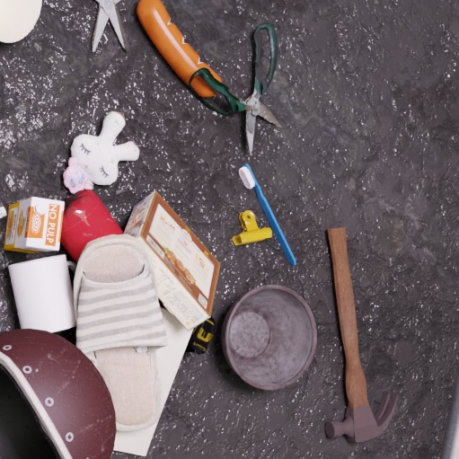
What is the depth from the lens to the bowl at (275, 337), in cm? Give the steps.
Opposite edges: (269, 285), (269, 391)
Real span parallel to the image plane ≈ 15.0 cm
Apparent span = 391 − 285 = 106 px
Focal length ≈ 820 px
Depth = focal length × real span / apparent span = 820 × 15.0 / 106 = 116.0 cm
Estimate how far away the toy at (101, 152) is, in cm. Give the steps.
Opposite edges: (67, 189), (132, 141)
Real span parallel to the image plane ≈ 10.7 cm
Apparent span = √((132 − 67)² + (189 − 141)²) = 81 px
Depth = focal length × real span / apparent span = 820 × 10.7 / 81 = 108.3 cm
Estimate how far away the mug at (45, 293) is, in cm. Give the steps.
Opposite edges: (54, 255), (54, 333)
Real span parallel to the image plane ≈ 10.0 cm
Apparent span = 333 − 255 = 78 px
Depth = focal length × real span / apparent span = 820 × 10.0 / 78 = 105.1 cm
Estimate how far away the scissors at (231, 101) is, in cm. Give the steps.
Opposite edges: (197, 98), (275, 27)
Real span parallel to the image plane ≈ 14.9 cm
Apparent span = √((275 − 197)² + (98 − 27)²) = 105 px
Depth = focal length × real span / apparent span = 820 × 14.9 / 105 = 116.4 cm
